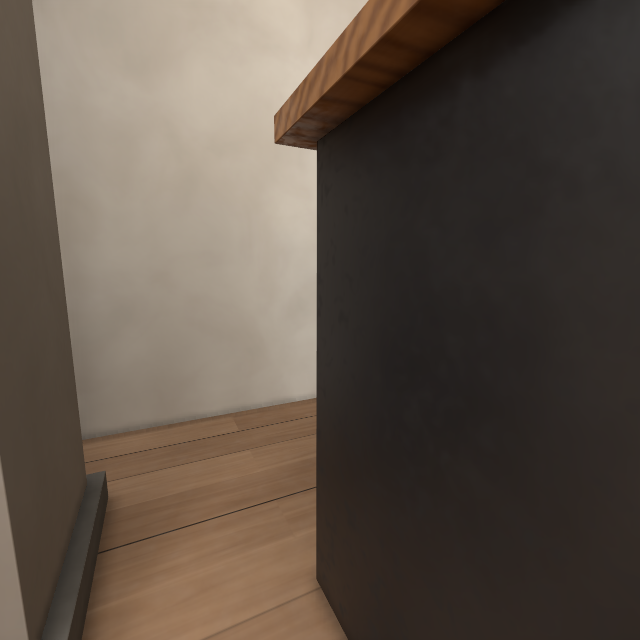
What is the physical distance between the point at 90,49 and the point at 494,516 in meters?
1.77

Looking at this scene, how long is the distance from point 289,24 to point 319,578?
2.02 meters

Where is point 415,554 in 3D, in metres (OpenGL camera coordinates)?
(0.126, -0.310, -0.453)

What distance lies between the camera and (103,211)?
1.31m

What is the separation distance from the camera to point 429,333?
0.40 m

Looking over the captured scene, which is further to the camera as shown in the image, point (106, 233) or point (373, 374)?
point (106, 233)

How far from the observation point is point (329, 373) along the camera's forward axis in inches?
25.51

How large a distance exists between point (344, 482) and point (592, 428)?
0.45 meters

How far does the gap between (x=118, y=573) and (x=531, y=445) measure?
0.94 m

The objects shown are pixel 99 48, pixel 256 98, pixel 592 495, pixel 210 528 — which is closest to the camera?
pixel 592 495

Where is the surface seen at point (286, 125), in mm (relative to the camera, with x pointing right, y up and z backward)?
(-57, 333, -588)

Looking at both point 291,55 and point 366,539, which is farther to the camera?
point 291,55

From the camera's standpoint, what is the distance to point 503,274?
1.027 ft

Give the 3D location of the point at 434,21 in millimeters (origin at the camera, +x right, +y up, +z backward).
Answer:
(107, 280, -322)

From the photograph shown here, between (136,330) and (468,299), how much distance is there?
1.41 m

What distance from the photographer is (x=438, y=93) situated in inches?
14.46

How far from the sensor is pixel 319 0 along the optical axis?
61.10 inches

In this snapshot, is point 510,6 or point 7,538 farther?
point 7,538

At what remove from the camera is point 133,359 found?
1432 mm

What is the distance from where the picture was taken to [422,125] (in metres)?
0.39

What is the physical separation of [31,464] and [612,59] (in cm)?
87.9

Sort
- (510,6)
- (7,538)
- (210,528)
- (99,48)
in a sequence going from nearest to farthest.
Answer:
(510,6)
(7,538)
(210,528)
(99,48)

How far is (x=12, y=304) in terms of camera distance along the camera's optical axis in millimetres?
553
